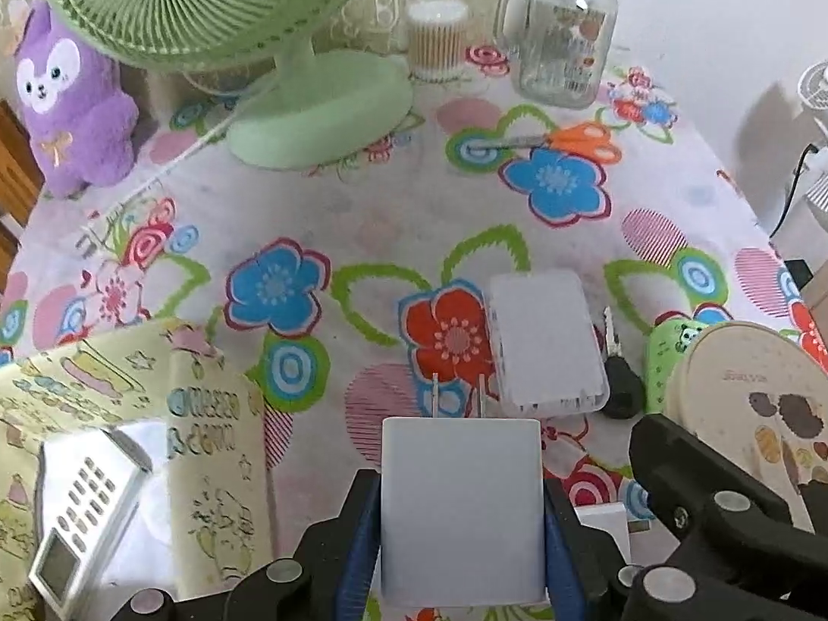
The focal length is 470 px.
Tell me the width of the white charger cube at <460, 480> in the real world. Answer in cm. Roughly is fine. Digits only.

4

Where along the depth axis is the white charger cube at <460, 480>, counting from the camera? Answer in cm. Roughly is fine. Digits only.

10

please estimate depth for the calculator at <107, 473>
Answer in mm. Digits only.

210

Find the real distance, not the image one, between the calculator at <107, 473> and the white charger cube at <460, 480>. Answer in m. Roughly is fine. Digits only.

0.23

